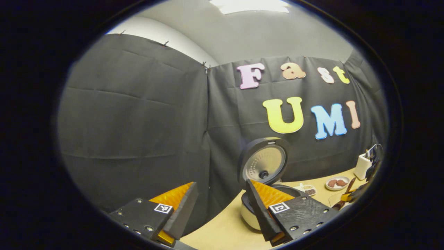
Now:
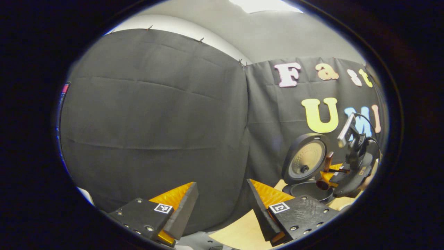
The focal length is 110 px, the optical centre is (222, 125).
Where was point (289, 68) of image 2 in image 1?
[252, 69]
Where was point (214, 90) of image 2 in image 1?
[170, 96]
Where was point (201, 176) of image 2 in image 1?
[164, 183]
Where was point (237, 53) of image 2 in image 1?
[203, 55]
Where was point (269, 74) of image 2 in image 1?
[230, 76]
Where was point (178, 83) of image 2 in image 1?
[134, 90]
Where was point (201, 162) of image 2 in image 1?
[160, 170]
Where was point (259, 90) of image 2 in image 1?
[220, 93]
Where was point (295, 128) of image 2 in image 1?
[257, 131]
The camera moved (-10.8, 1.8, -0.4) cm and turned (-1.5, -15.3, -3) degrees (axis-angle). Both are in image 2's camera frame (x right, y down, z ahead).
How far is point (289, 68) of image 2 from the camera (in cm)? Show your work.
Same point in image 1: (252, 69)
Lens distortion: too large to triangulate
Depth ≈ 90.9 cm
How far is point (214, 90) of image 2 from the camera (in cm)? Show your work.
Same point in image 1: (170, 96)
Lens distortion: too large to triangulate
Depth ≈ 86.7 cm
